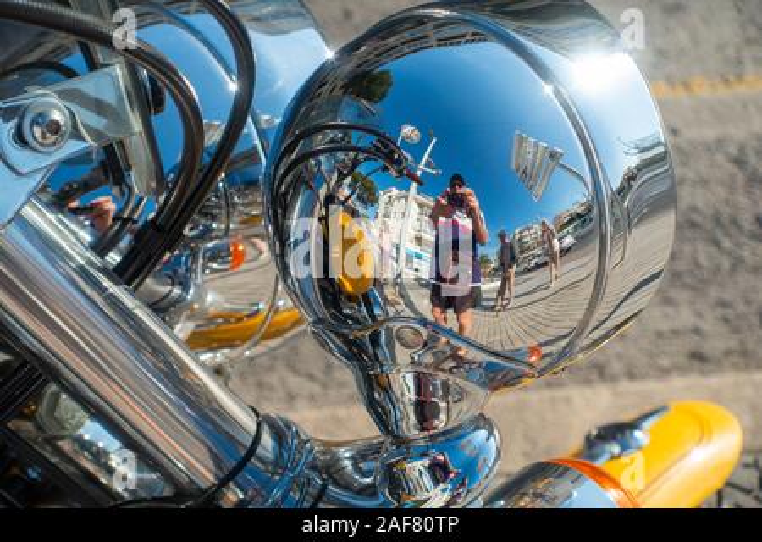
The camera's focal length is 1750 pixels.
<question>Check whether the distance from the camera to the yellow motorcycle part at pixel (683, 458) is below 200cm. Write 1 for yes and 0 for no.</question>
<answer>1</answer>
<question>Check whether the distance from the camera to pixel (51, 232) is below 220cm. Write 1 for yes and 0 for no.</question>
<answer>1</answer>
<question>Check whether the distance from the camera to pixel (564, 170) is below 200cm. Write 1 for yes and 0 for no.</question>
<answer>1</answer>
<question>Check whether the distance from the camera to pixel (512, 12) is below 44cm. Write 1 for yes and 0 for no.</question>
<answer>0</answer>
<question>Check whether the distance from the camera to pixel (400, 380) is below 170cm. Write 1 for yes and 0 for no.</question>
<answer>1</answer>
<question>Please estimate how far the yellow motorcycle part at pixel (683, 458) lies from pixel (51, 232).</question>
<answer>62.2cm</answer>
